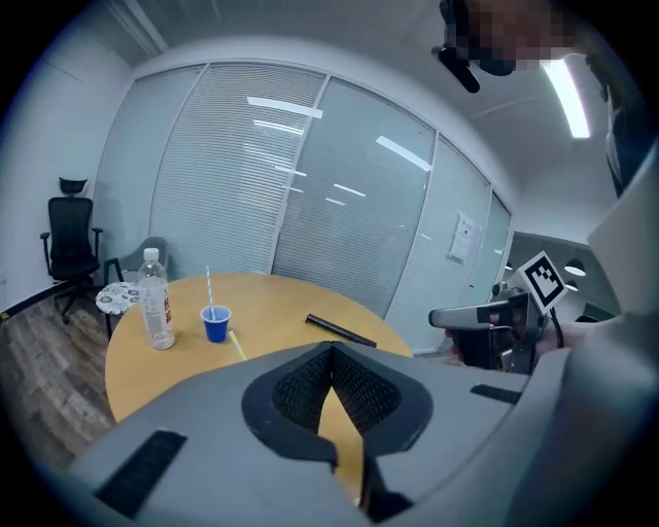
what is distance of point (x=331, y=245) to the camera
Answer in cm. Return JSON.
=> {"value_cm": 112.4}
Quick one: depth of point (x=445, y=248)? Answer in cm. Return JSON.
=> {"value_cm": 133.3}
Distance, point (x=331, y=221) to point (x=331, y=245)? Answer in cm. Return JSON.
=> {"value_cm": 17.1}
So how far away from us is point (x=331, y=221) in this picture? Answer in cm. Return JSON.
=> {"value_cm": 108.4}
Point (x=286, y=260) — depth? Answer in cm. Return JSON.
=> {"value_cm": 109.5}
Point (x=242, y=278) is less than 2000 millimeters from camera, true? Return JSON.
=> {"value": true}
